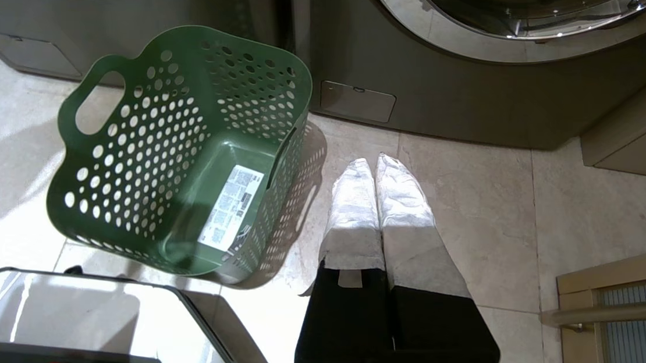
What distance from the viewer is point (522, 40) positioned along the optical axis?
0.574 m

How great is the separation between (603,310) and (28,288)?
33.16 inches

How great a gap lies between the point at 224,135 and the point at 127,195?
27.9 cm

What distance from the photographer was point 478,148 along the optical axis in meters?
0.919

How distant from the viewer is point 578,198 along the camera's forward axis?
0.865m

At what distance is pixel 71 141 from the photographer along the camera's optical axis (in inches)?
21.20

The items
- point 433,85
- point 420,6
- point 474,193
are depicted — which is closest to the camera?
point 420,6

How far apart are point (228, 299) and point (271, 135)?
36.3 centimetres

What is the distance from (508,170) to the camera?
89.4 cm

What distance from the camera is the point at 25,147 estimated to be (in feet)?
3.000

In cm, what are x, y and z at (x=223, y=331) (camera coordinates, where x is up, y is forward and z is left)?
(-29.2, 74.4, 19.2)

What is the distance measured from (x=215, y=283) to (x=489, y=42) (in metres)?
0.675

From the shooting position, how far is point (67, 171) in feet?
1.789

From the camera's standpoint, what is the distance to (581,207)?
0.857m

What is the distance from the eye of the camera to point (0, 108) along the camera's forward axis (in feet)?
3.117

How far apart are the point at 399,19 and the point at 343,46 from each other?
5.27 inches

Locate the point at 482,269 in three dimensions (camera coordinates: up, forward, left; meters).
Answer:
(-0.192, 0.814, -0.352)

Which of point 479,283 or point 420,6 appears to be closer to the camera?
point 420,6

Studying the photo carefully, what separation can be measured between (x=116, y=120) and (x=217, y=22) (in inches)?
10.32

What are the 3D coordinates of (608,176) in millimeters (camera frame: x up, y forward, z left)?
(12, 879, -693)

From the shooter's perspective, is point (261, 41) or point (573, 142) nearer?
point (261, 41)

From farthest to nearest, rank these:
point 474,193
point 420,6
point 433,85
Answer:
1. point 474,193
2. point 433,85
3. point 420,6
